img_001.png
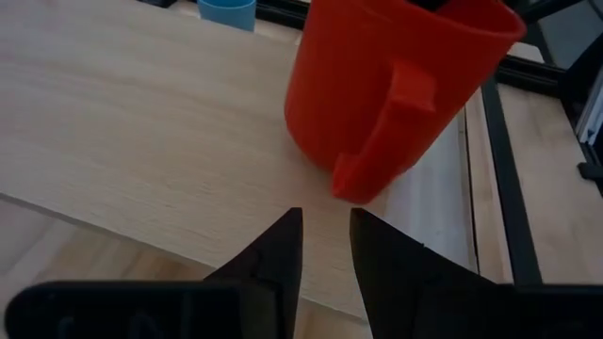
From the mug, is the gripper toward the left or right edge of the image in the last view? left
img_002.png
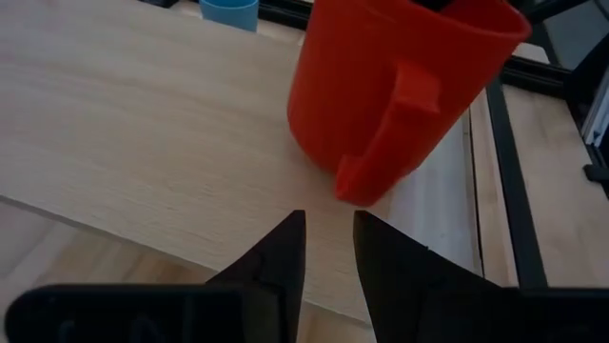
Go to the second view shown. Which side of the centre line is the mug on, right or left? right
